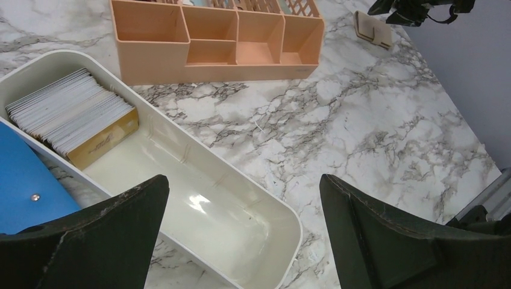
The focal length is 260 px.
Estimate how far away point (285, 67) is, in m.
0.444
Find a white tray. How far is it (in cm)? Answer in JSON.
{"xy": [231, 225], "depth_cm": 34.9}
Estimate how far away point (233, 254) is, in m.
0.337
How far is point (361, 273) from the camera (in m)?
0.095
